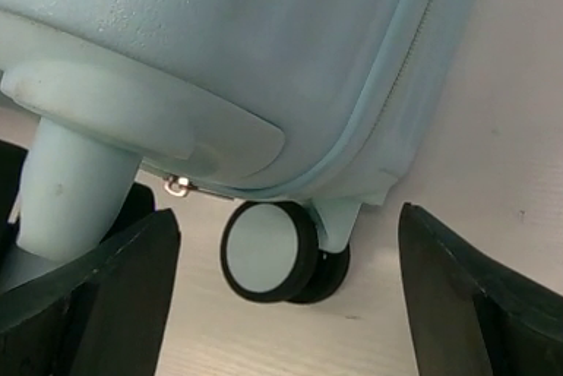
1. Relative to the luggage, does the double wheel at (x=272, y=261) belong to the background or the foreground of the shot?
the background
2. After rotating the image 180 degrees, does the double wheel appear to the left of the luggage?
yes
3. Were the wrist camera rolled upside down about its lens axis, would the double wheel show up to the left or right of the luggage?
left
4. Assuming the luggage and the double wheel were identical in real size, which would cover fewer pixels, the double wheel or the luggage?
the double wheel
